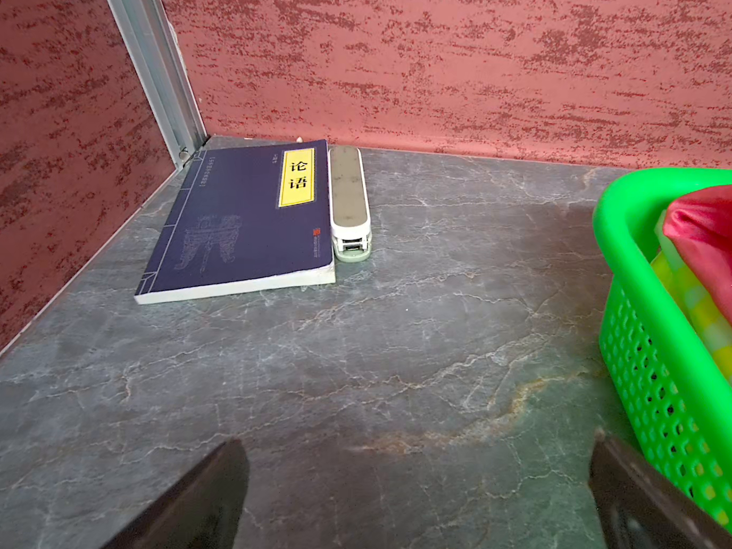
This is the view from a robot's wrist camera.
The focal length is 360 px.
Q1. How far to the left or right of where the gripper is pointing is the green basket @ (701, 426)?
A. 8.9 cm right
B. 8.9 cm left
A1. A

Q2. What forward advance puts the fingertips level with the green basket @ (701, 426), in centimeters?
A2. 1.6 cm

